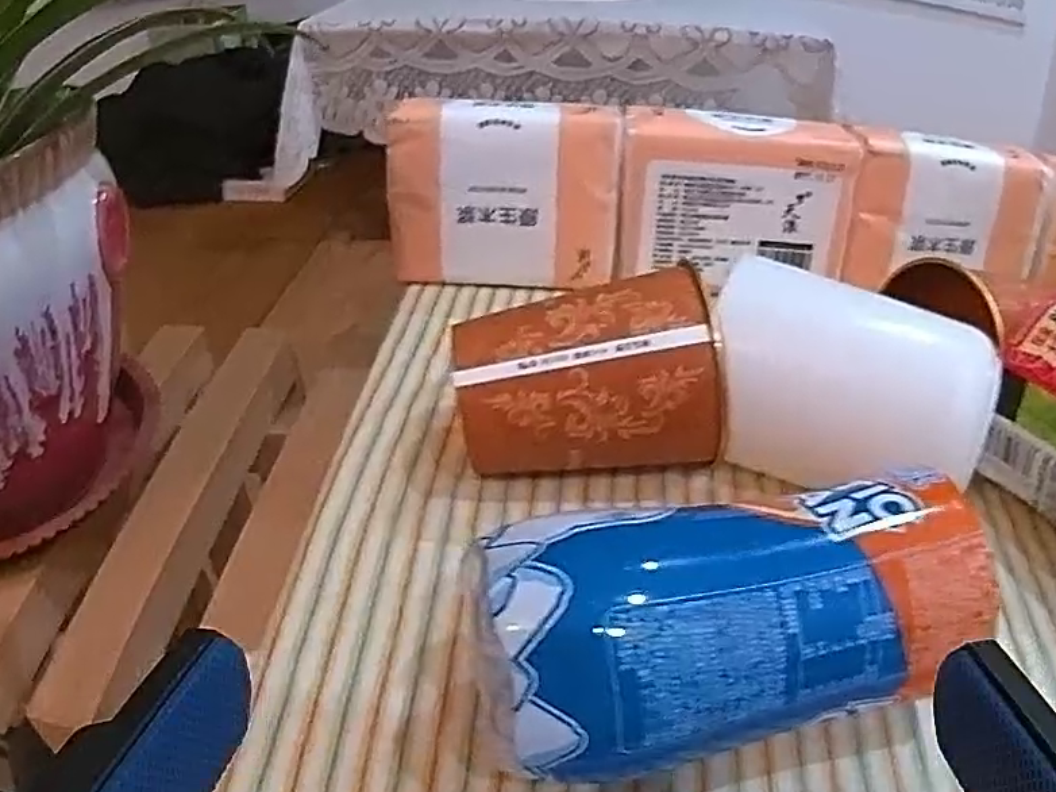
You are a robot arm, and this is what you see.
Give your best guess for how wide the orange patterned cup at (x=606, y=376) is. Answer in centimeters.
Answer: about 6.0 cm
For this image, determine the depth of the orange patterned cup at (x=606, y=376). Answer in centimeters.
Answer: about 26.6 cm
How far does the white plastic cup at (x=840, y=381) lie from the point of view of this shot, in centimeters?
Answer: about 25.7 cm
